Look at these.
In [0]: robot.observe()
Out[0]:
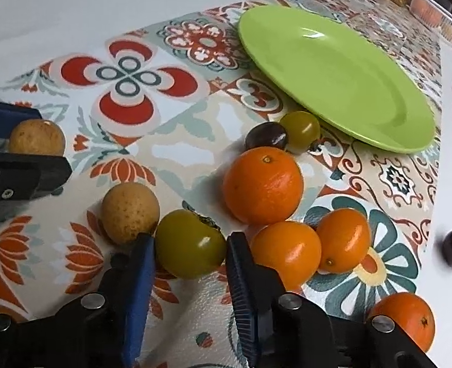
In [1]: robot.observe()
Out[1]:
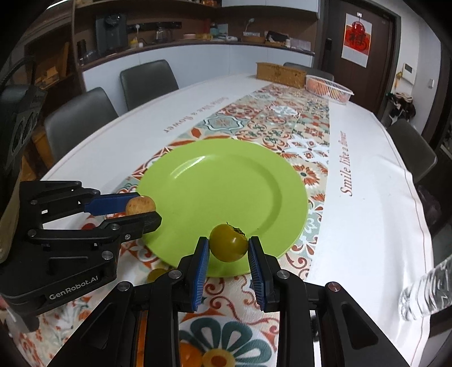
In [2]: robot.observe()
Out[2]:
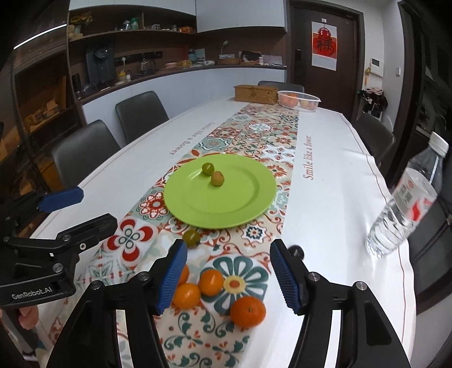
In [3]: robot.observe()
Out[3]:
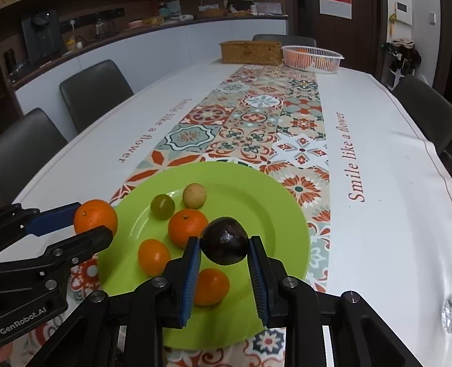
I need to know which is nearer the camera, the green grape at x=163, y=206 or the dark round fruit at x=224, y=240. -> The dark round fruit.
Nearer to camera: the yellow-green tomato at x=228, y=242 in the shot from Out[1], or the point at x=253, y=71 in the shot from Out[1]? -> The yellow-green tomato at x=228, y=242 in the shot from Out[1].
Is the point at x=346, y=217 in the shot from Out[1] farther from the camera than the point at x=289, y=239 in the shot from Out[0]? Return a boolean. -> True
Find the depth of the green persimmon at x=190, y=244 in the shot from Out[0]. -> 120 mm.
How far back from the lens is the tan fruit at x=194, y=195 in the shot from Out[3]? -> 230 mm.
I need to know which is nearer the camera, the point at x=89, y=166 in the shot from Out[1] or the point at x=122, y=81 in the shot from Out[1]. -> The point at x=89, y=166 in the shot from Out[1].
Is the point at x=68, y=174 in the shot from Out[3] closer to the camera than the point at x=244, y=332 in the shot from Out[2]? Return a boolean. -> False
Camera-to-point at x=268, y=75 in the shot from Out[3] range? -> 647 mm.
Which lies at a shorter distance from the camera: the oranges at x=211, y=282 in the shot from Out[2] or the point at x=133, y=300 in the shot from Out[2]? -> The point at x=133, y=300 in the shot from Out[2].
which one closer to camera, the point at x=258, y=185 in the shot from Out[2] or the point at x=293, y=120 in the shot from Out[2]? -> The point at x=258, y=185 in the shot from Out[2].
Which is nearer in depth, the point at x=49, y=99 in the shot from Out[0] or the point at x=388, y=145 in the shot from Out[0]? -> The point at x=49, y=99 in the shot from Out[0].
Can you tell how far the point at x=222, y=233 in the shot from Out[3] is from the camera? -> 112 mm.
